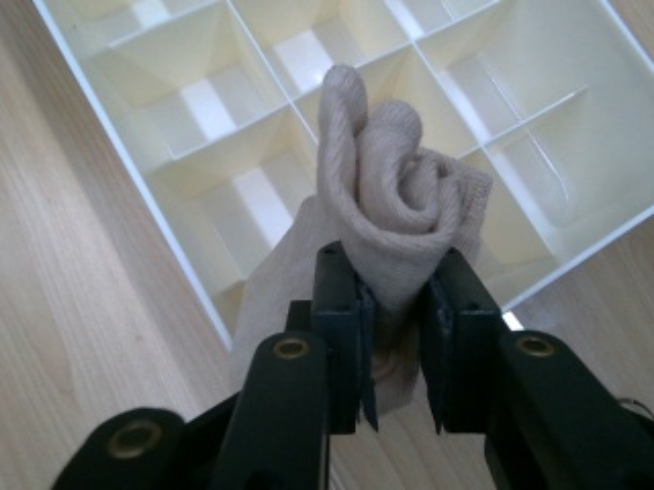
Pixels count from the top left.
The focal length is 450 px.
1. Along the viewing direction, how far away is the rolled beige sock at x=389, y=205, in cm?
roughly 7.9 cm
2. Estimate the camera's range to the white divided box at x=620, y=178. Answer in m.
roughly 0.208 m
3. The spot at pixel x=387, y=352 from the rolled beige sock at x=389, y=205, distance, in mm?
roughly 33 mm
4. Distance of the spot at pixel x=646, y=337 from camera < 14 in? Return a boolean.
true
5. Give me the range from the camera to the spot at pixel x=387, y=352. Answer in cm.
roughly 9.3 cm
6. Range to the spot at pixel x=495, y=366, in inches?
roughly 2.7 in
